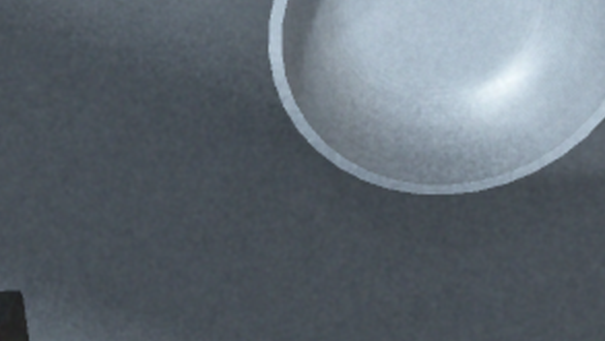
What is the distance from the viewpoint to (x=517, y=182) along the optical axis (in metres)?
0.24

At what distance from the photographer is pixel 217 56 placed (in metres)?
0.21

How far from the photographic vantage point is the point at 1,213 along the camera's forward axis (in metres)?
0.24

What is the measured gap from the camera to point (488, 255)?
0.26m

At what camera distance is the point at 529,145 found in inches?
8.23

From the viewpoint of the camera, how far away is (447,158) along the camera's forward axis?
214mm

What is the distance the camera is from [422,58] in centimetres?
21.3

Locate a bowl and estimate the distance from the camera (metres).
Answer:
(459, 21), 0.208 metres
